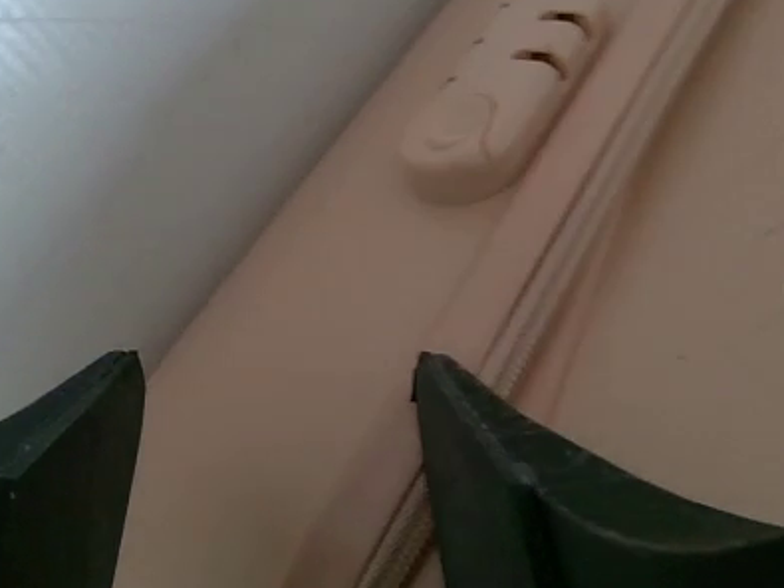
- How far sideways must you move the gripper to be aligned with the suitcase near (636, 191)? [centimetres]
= 8.1 right
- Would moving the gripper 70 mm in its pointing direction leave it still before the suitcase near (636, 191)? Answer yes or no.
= No
